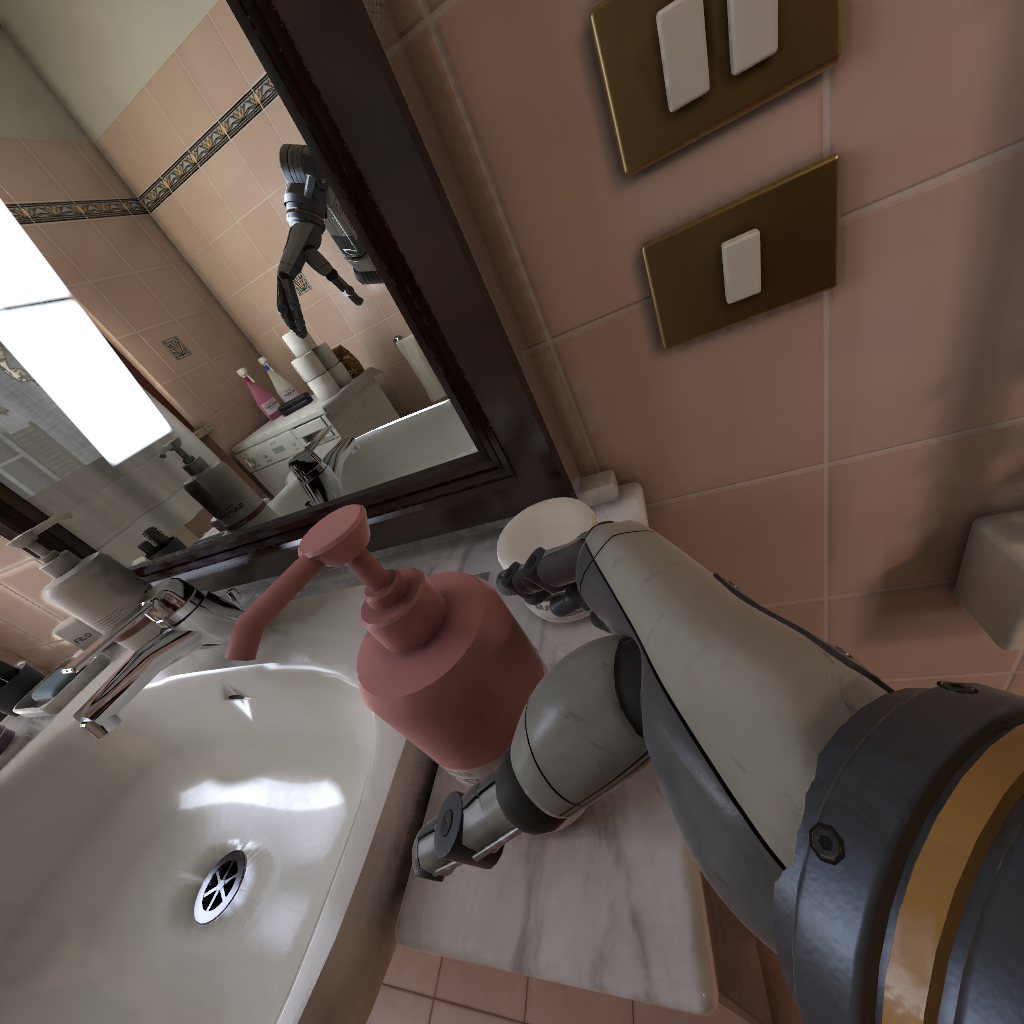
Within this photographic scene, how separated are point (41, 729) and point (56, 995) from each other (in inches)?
13.35

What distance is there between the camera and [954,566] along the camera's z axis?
426 mm

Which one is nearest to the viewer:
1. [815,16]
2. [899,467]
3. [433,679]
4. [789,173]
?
[433,679]

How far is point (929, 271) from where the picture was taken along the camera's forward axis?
27.7 cm

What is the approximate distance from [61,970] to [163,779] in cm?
15.9

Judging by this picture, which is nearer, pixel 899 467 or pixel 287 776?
pixel 899 467

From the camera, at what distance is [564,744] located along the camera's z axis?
0.092 meters

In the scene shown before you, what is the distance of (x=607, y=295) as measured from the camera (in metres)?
0.317

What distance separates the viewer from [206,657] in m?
0.472

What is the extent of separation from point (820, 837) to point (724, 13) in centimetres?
35.8

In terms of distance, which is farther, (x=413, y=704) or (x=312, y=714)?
(x=312, y=714)

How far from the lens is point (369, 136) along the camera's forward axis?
24.0 cm

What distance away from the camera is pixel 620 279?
309 mm

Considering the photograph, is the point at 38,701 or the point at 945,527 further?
the point at 38,701

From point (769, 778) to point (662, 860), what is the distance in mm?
182

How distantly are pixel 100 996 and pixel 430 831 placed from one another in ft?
1.719

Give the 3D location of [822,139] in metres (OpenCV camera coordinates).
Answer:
(0.190, -0.228, 0.246)

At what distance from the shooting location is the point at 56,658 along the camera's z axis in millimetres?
1036

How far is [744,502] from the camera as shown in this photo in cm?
41.7

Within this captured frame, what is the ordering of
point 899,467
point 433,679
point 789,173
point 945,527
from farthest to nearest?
point 945,527
point 899,467
point 789,173
point 433,679

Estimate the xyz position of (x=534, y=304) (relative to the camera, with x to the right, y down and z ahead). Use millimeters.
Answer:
(18, -171, 331)

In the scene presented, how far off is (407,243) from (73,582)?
1.698 feet

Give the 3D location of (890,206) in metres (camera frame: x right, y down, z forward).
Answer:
(0.244, -0.197, 0.260)
